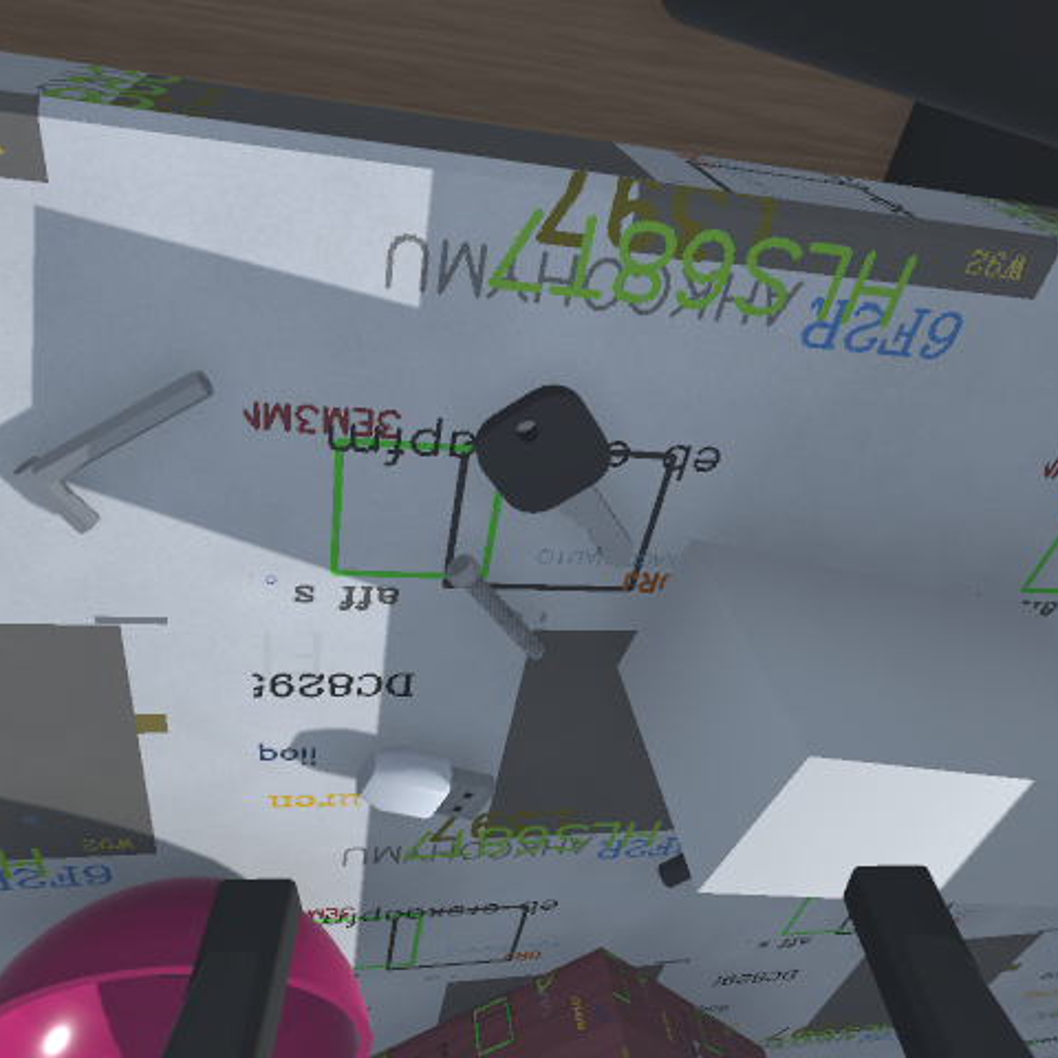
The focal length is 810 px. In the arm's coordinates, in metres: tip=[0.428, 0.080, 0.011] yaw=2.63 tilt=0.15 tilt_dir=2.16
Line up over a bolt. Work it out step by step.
Bolt: at (492, 605)
Spot straight below the gripper: (505, 584)
Offset right in the picture ≈ -0.003 m
Offset up in the picture ≈ -0.001 m
Picture right, in the arm's axes = (cos(yaw), sin(yaw)) = (cos(2.63), sin(2.63)) = (-0.872, 0.490)
Picture up, in the arm's axes = (-sin(yaw), cos(yaw)) = (-0.490, -0.872)
Move = offset right * picture right + offset up * picture up = -0.003 * (-0.872, 0.490) + (-0.001) * (-0.490, -0.872) = (0.003, -0.001) m
Target = tip + move = (0.428, 0.080) + (0.003, -0.001) = (0.431, 0.079) m
Distance to move = sqrt(0.003^2 + (-0.001)^2) = 0.003 m
Lined up to begin with (within 0.02 m)? 0.003 < 0.02, so yes
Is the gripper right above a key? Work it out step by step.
Key: at (554, 463)
Spot straight below the gripper: (505, 584)
Offset right in the picture ≈ 0.008 m
Offset up in the picture ≈ 0.029 m
Picture right, in the arm's axes = (cos(yaw), sin(yaw)) = (cos(2.63), sin(2.63)) = (-0.872, 0.490)
Picture up, in the arm's axes = (-sin(yaw), cos(yaw)) = (-0.490, -0.872)
Move = offset right * picture right + offset up * picture up = 0.008 * (-0.872, 0.490) + 0.029 * (-0.490, -0.872) = (-0.021, -0.021) m
Target = tip + move = (0.428, 0.080) + (-0.021, -0.021) = (0.407, 0.059) m
Distance to move = sqrt((-0.021)^2 + (-0.021)^2) = 0.030 m
Lined up (within 0.02 m)? 0.030 >= 0.02, so no
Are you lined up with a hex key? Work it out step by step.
Hex key: at (104, 441)
Spot straight below the gripper: (505, 584)
Offset right in the picture ≈ -0.061 m
Offset up in the picture ≈ 0.040 m
Picture right, in the arm's axes = (cos(yaw), sin(yaw)) = (cos(2.63), sin(2.63)) = (-0.872, 0.490)
Picture up, in the arm's axes = (-sin(yaw), cos(yaw)) = (-0.490, -0.872)
Move = offset right * picture right + offset up * picture up = -0.061 * (-0.872, 0.490) + 0.040 * (-0.490, -0.872) = (0.034, -0.065) m
Target = tip + move = (0.428, 0.080) + (0.034, -0.065) = (0.462, 0.015) m
Distance to move = sqrt(0.034^2 + (-0.065)^2) = 0.073 m
Lined up (within 0.02 m)? 0.073 >= 0.02, so no
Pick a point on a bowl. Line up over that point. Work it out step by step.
Bowl: at (148, 1006)
Spot straight below the gripper: (505, 584)
Offset right in the picture ≈ -0.099 m
Offset up in the picture ≈ -0.129 m
Picture right, in the arm's axes = (cos(yaw), sin(yaw)) = (cos(2.63), sin(2.63)) = (-0.872, 0.490)
Picture up, in the arm's axes = (-sin(yaw), cos(yaw)) = (-0.490, -0.872)
Move = offset right * picture right + offset up * picture up = -0.099 * (-0.872, 0.490) + (-0.129) * (-0.490, -0.872) = (0.150, 0.064) m
Target = tip + move = (0.428, 0.080) + (0.150, 0.064) = (0.578, 0.144) m
Distance to move = sqrt(0.150^2 + 0.064^2) = 0.163 m
Lined up to begin with (within 0.02 m)? 0.163 >= 0.02, so no
